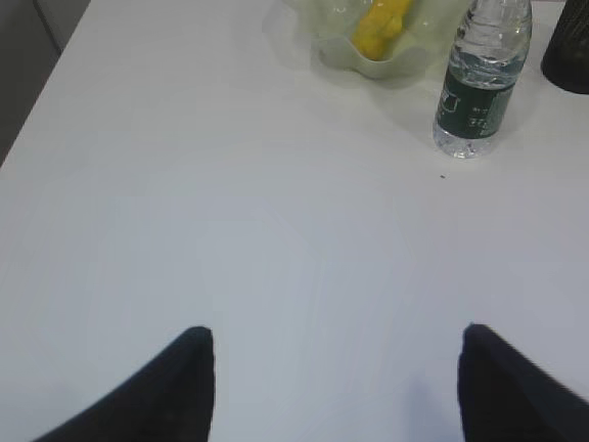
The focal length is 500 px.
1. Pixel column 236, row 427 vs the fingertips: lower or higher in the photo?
Lower.
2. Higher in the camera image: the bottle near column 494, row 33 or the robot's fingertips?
The bottle near column 494, row 33.
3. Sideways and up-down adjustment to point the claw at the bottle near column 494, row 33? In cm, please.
Right: 12.2 cm and up: 7.3 cm.
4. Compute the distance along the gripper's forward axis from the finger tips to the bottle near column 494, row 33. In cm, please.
31.1 cm.
